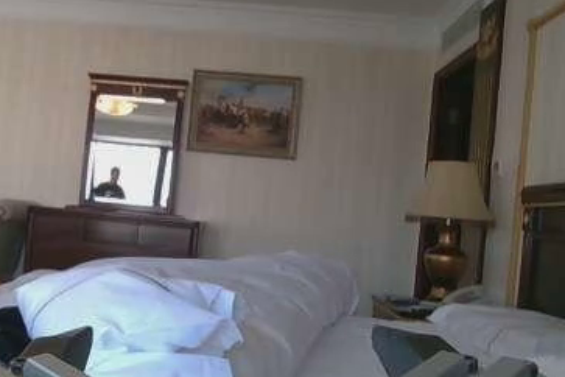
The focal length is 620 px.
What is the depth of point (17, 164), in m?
4.632
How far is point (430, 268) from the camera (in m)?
3.147
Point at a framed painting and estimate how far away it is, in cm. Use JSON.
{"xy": [245, 112], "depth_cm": 452.6}
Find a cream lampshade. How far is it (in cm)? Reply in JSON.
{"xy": [452, 198], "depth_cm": 303.9}
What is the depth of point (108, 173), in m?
4.548
